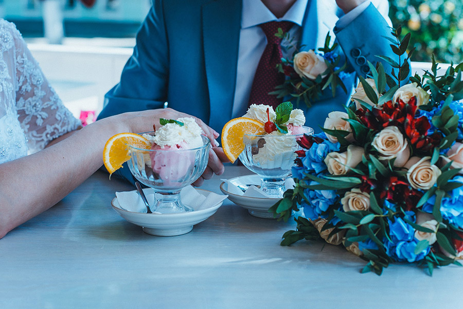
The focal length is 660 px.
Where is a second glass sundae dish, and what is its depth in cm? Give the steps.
Position in the image: (266, 143)
Edge pixels: (265, 192), (268, 106)
Apparent size = √((268 - 265)² + (192 - 106)²) = 86 px
Real size ≈ 12.9 cm
Distance from the camera = focal length × real size / apparent size = 660 × 12.9 / 86 = 99.0 cm
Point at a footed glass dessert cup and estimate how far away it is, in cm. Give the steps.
Position in the image: (168, 173)
Edge pixels: (140, 181), (208, 159)
Apparent size = √((208 - 140)² + (181 - 159)²) = 71 px
Real size ≈ 9.8 cm
Distance from the camera = focal length × real size / apparent size = 660 × 9.8 / 71 = 91.1 cm
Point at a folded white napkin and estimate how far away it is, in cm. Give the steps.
Position in the image: (184, 195)
Edge pixels: (118, 200), (228, 195)
Apparent size = √((228 - 118)² + (200 - 195)²) = 110 px
Real size ≈ 16.1 cm
Distance from the camera = focal length × real size / apparent size = 660 × 16.1 / 110 = 96.6 cm
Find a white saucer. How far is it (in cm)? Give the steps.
Position in the image: (166, 219)
Edge pixels: (120, 216), (218, 208)
Apparent size = √((218 - 120)² + (216 - 208)²) = 98 px
Real size ≈ 13.1 cm
Distance from the camera = focal length × real size / apparent size = 660 × 13.1 / 98 = 88.2 cm
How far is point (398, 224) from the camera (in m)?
0.793
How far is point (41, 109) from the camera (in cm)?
133.9
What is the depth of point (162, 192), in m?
0.941
